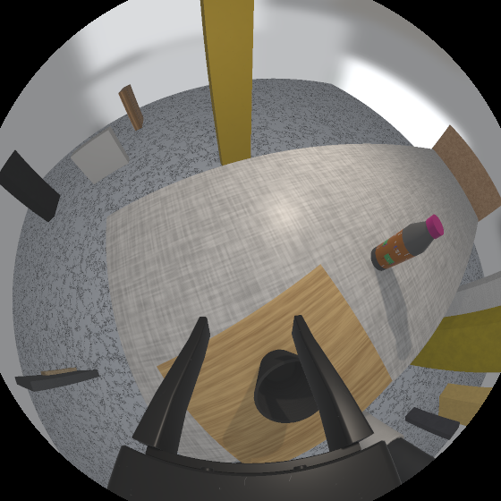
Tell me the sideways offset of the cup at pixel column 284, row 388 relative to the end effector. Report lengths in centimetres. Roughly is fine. Right: 4 cm
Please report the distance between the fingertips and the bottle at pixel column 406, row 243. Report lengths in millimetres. 234 mm
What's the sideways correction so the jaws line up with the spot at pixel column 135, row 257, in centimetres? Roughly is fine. Left: 20 cm
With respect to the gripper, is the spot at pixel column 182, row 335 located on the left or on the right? Left
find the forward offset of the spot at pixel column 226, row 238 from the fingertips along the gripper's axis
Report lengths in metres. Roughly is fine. 0.15 m
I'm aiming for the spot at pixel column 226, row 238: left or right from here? Left
